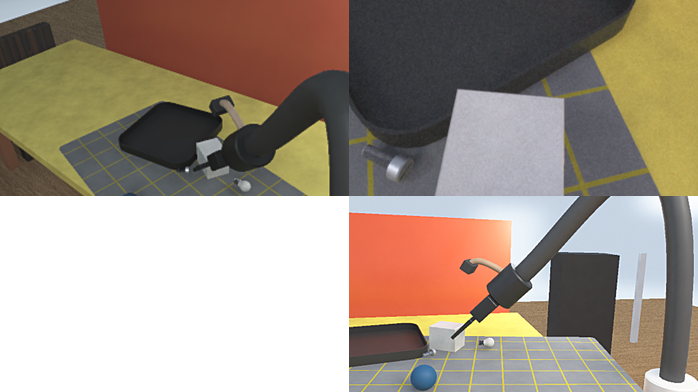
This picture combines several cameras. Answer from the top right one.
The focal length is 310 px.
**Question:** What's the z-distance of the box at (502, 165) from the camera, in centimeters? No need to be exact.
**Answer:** Approximately 13cm.

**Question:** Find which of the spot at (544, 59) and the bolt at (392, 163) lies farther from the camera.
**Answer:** The spot at (544, 59), by depth.

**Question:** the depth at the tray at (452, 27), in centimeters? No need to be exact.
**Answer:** 23cm.

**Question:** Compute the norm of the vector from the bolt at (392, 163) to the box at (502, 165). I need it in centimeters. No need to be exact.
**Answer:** Just about 7cm.

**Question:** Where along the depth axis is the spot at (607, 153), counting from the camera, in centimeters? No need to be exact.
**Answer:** That's 19cm.

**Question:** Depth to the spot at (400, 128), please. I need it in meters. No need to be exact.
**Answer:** Estimated at 0.19m.

